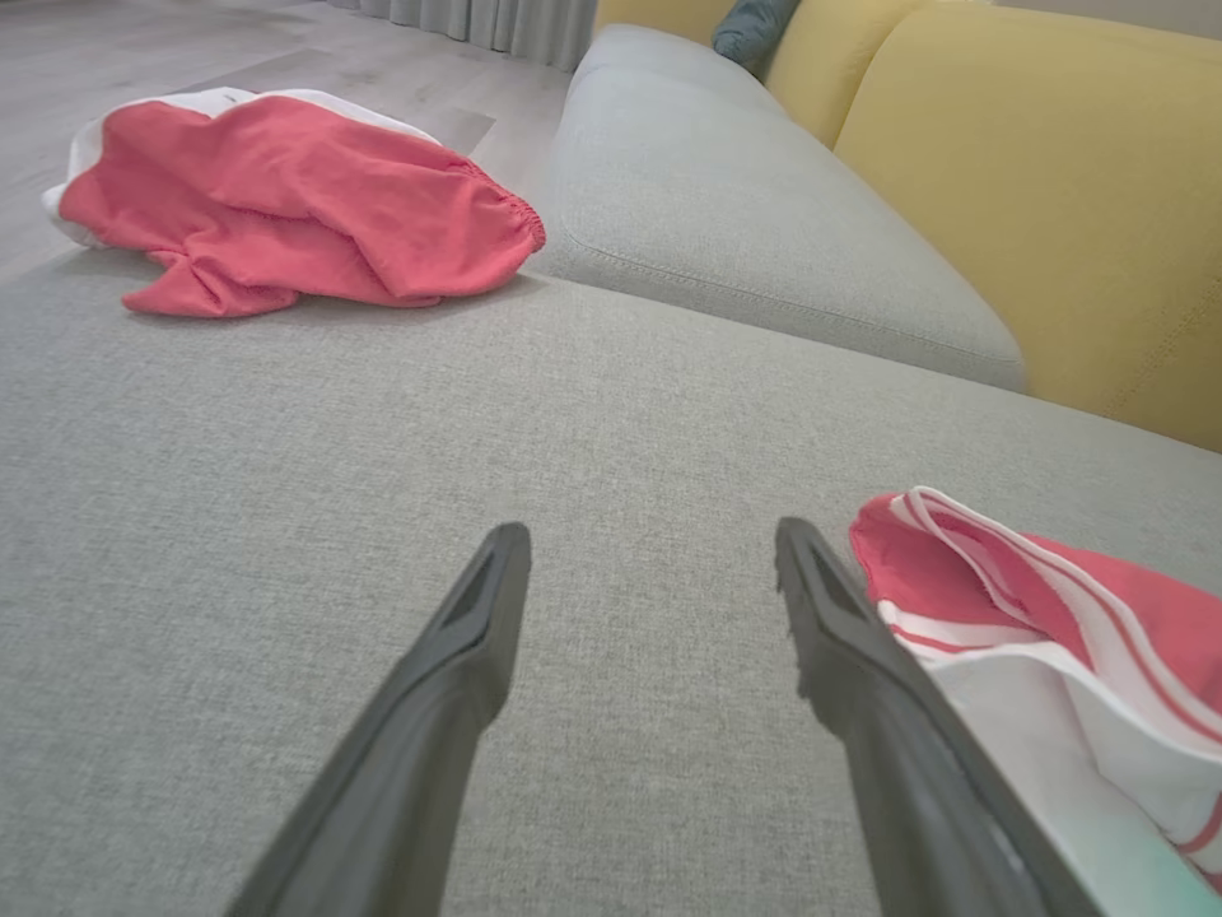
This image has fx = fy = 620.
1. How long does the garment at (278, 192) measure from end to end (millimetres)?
Maybe 218 mm.
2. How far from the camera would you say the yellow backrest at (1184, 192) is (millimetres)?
It's about 581 mm away.
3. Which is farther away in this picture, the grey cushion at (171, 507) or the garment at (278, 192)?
Probably the garment.
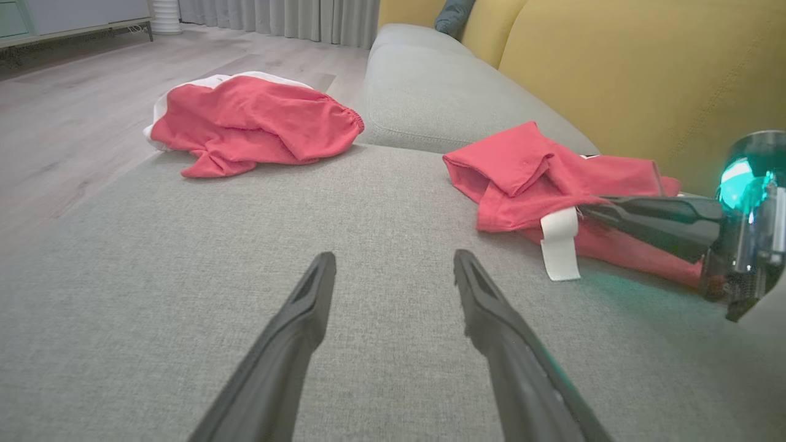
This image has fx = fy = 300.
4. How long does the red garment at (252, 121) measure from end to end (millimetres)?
Maybe 223 mm.
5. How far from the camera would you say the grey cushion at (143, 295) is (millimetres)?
It's about 184 mm away.
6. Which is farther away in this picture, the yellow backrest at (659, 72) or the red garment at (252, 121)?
Probably the yellow backrest.
